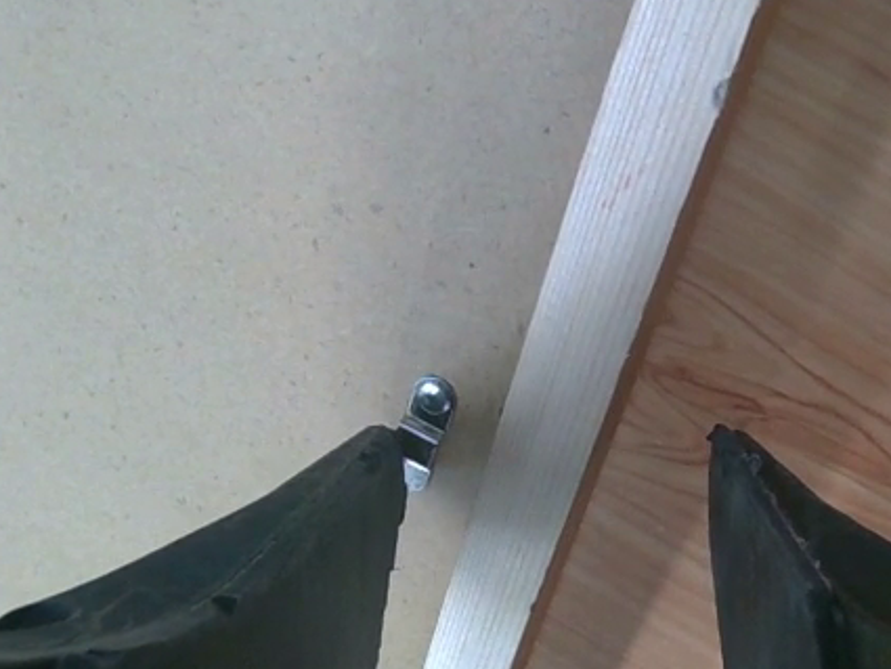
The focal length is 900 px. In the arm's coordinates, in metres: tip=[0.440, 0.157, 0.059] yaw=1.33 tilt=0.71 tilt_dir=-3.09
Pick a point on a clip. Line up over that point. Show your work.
Clip: pixel (424, 409)
Spot straight below the gripper: (544, 449)
Gap right in the picture ~ -0.024 m
Gap up in the picture ~ 0.003 m
Picture right, in the arm's axes = (cos(yaw), sin(yaw)) = (cos(1.33), sin(1.33)) = (0.238, 0.971)
Picture up, in the arm's axes = (-sin(yaw), cos(yaw)) = (-0.971, 0.238)
Move = gap right * picture right + gap up * picture up = -0.024 * (0.238, 0.971) + 0.003 * (-0.971, 0.238) = (-0.009, -0.023) m
Goal = tip + move = (0.440, 0.157) + (-0.009, -0.023) = (0.431, 0.134) m
Distance to move = sqrt((-0.009)**2 + (-0.023)**2) = 0.025 m
Lined up already (within 0.02 m)? 0.025 >= 0.02, so no
